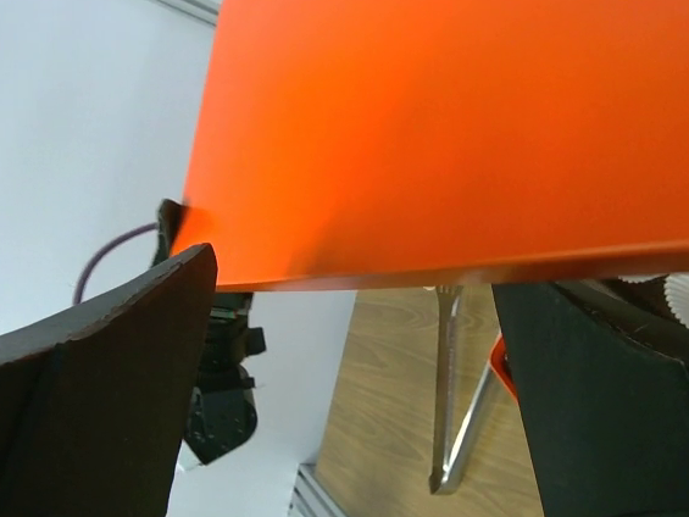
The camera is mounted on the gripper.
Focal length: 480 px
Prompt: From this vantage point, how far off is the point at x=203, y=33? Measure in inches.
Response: Close to 32 inches.

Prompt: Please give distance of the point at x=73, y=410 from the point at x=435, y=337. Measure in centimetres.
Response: ~57 centimetres

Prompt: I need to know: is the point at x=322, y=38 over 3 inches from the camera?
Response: Yep

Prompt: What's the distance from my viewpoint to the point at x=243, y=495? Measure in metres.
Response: Looks like 0.81 metres.

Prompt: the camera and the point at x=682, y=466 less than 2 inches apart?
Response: Nope

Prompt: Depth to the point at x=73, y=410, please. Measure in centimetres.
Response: Estimated at 7 centimetres.

